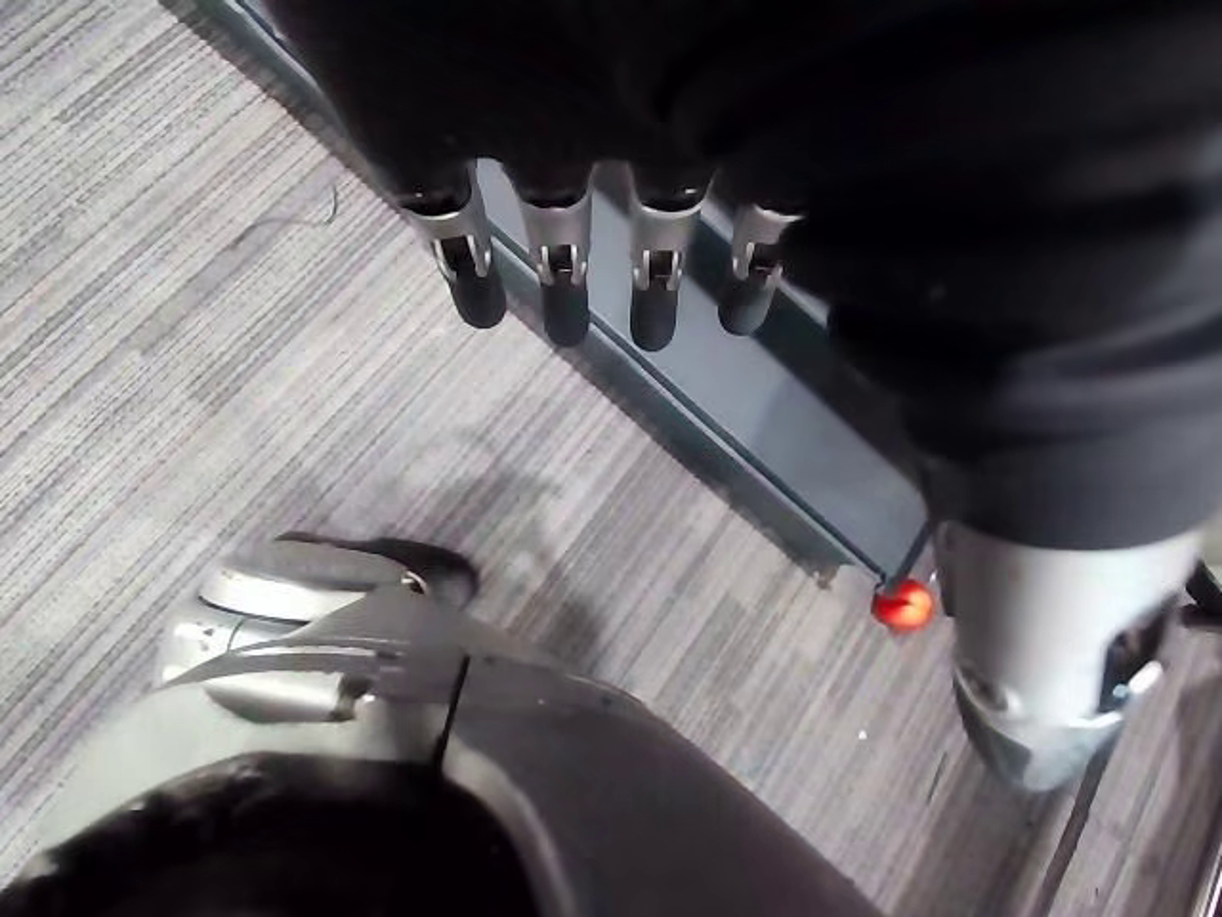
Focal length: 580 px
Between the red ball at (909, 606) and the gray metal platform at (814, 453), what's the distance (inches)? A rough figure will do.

~10 inches

